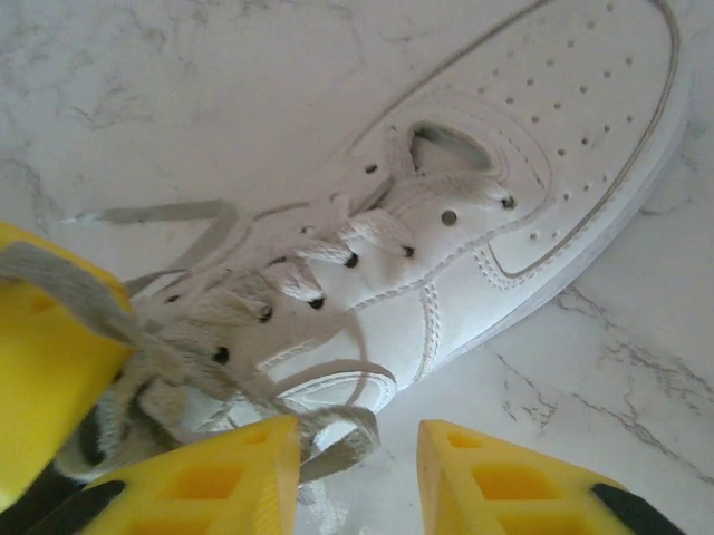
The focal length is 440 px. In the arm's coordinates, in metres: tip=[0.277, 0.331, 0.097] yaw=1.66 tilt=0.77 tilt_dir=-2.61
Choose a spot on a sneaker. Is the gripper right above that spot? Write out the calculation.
Sneaker: at (502, 213)
Where the gripper would land: (443, 415)
Gap right in the picture ≈ 0.032 m
Gap up in the picture ≈ 0.051 m
Picture right, in the arm's axes = (cos(yaw), sin(yaw)) = (cos(1.66), sin(1.66)) = (-0.089, 0.996)
Picture up, in the arm's axes = (-sin(yaw), cos(yaw)) = (-0.996, -0.089)
Move = gap right × picture right + gap up × picture up = 0.032 × (-0.089, 0.996) + 0.051 × (-0.996, -0.089) = (-0.054, 0.027) m
New position = tip + move = (0.277, 0.331) + (-0.054, 0.027) = (0.223, 0.358) m
Length of the move = √((-0.054)² + 0.027²) = 0.060 m
Lined up (within 0.02 m)? 0.060 ≥ 0.02, so no
